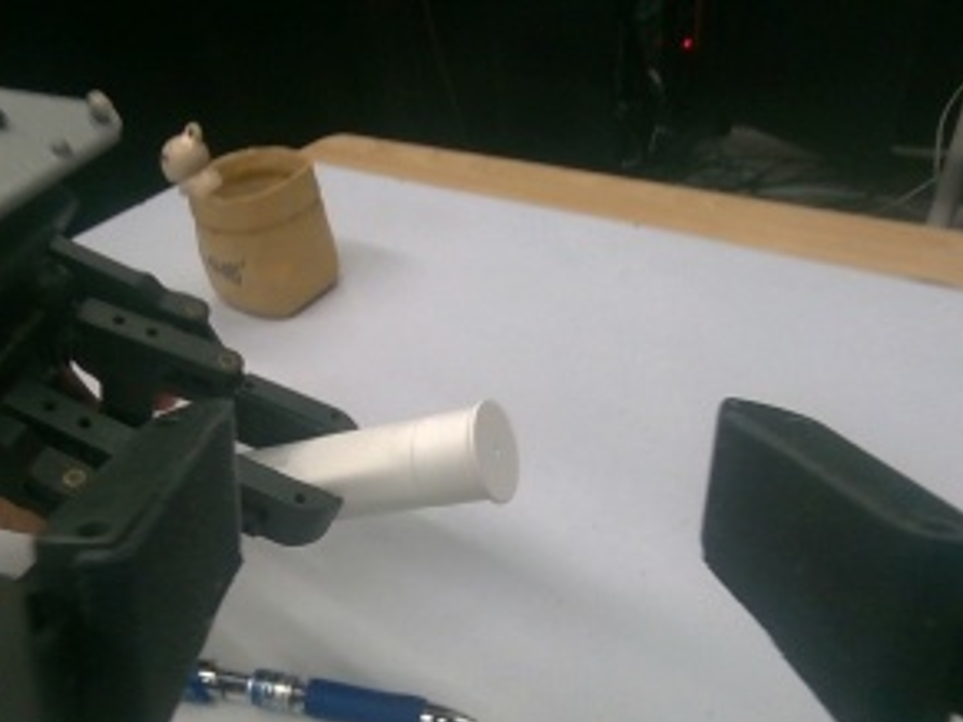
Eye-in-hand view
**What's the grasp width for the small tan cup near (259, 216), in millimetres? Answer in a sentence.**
The real-world width of the small tan cup near (259, 216) is close to 75mm.

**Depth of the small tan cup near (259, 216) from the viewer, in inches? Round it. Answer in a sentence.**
The small tan cup near (259, 216) sits 15in from the camera.

